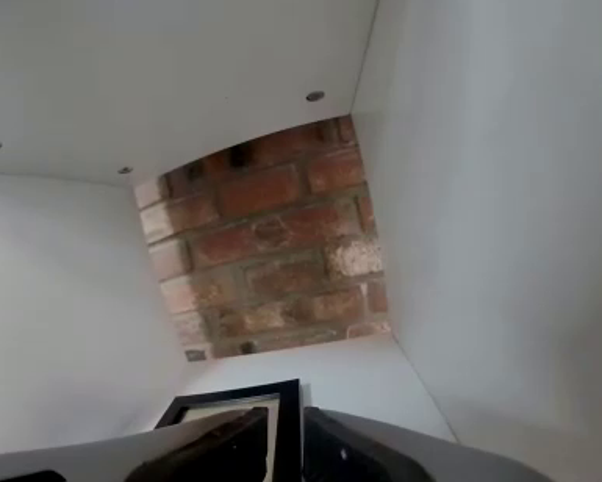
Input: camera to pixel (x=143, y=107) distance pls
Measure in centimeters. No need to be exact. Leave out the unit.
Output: 13
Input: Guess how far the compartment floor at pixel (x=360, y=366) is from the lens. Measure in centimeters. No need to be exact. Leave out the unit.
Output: 19
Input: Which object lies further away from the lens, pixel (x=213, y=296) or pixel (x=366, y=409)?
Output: pixel (x=213, y=296)
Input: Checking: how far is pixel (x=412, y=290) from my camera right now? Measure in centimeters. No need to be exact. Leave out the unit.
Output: 16
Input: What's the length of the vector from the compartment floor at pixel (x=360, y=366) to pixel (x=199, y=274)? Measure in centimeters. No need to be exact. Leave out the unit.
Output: 26
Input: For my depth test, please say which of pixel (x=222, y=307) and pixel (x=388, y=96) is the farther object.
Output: pixel (x=222, y=307)
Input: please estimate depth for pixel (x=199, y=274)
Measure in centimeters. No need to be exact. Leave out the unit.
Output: 33
